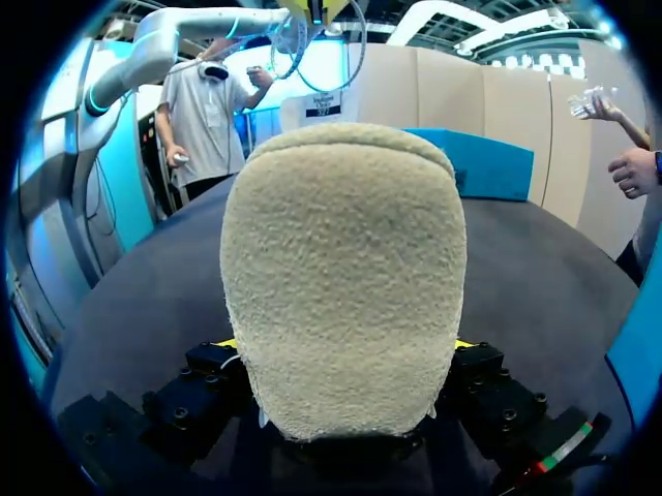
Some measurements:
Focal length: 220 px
Say which is more distant from the camera: point x=487, y=194 or point x=317, y=437.
(A) point x=317, y=437 (B) point x=487, y=194

(B)

point x=471, y=376 or point x=382, y=97 nearer to camera
(A) point x=382, y=97 (B) point x=471, y=376

(B)

Estimate, in the real 3D scene, the distance from point x=384, y=148 to point x=515, y=261.
(A) 535 millimetres (B) 2507 millimetres (C) 247 millimetres (D) 1158 millimetres

(C)

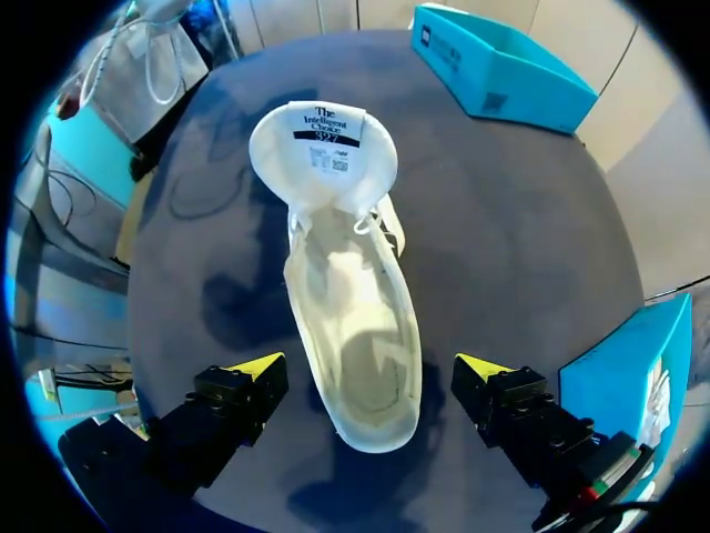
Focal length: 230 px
Say which is more distant from the camera: point x=464, y=120 or point x=351, y=71.
(A) point x=464, y=120 (B) point x=351, y=71

(B)

point x=297, y=173 or point x=493, y=311 nearer to camera
(A) point x=493, y=311 (B) point x=297, y=173

(B)

Estimate, in the real 3D scene, the distance from point x=297, y=173 to point x=208, y=193.
(A) 394 millimetres (B) 270 millimetres

(B)

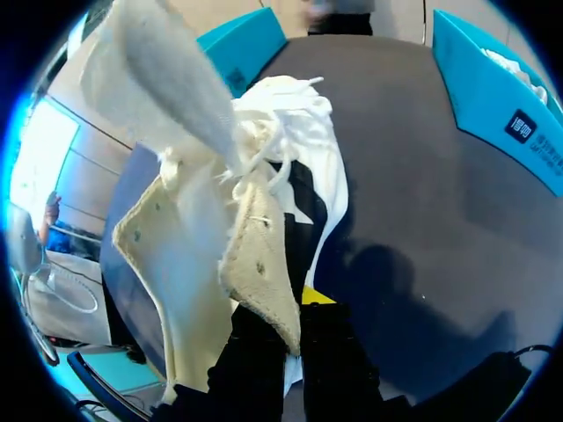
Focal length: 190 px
Say which is more distant from the camera: point x=437, y=243 or point x=313, y=69.
(A) point x=313, y=69 (B) point x=437, y=243

(A)

point x=427, y=116 or point x=144, y=291 nearer to camera
(A) point x=427, y=116 (B) point x=144, y=291

(A)

Estimate, in the real 3D scene, the distance from point x=234, y=88 to point x=385, y=94.
(A) 132 millimetres (B) 285 millimetres

(B)

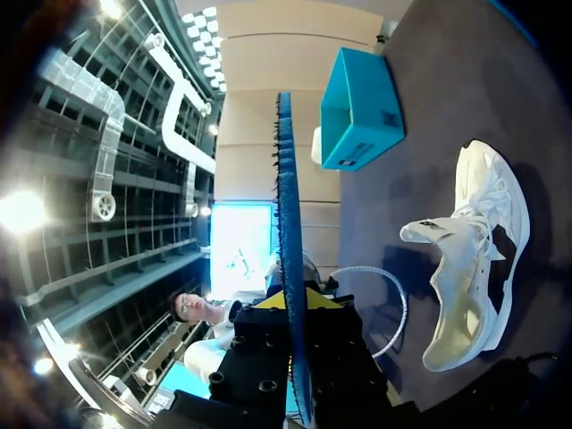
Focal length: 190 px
Say which is more distant from the camera: point x=205, y=145 or point x=308, y=175.
(A) point x=308, y=175 (B) point x=205, y=145

(B)

point x=450, y=186 or point x=367, y=231 nearer to camera
(A) point x=367, y=231 (B) point x=450, y=186

(B)

Estimate, in the real 3D scene, the distance from point x=205, y=145 to point x=263, y=249.
(A) 2471 millimetres (B) 5018 millimetres

(B)

